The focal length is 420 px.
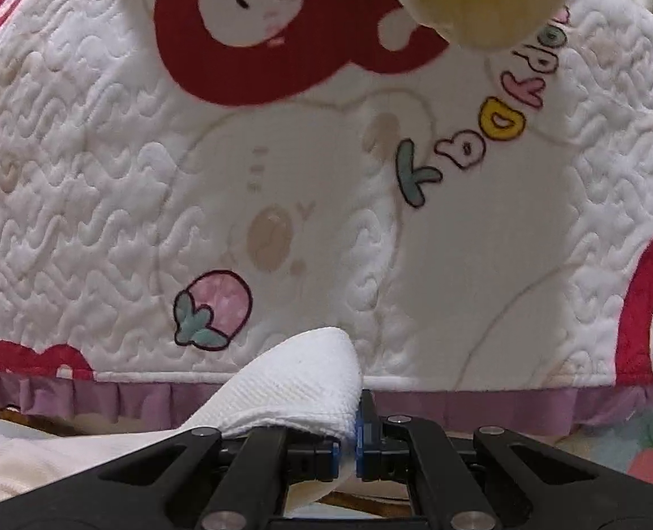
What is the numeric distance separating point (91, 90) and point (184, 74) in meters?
0.084

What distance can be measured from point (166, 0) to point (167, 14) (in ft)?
0.049

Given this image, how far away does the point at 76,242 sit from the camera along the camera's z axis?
1.044 ft

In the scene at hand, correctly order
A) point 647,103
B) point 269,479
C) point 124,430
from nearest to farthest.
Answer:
point 269,479
point 647,103
point 124,430

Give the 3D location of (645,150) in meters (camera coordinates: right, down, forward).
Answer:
(0.275, -0.109, 0.284)

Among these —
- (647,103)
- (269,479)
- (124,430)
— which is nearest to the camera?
(269,479)

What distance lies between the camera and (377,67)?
285 millimetres

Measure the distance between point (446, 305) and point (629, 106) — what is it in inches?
9.63

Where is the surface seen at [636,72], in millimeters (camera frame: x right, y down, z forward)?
(272, -183, 277)

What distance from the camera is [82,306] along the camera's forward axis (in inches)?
13.09

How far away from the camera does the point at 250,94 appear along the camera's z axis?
0.289 meters

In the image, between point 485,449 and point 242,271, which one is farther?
point 242,271

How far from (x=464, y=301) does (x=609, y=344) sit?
138 millimetres

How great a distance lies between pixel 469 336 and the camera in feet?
1.030

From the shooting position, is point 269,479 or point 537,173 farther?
point 537,173

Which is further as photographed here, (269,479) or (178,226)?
(178,226)

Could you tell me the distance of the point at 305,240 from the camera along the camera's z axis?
1.024 feet

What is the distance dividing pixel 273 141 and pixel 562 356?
28.3 centimetres

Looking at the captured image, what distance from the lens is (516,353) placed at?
311 millimetres

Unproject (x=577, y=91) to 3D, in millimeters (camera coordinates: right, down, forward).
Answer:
(199, -147, 280)

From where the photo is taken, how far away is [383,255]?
30.9cm

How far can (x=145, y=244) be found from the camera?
31.8 cm

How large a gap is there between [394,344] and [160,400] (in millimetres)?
215
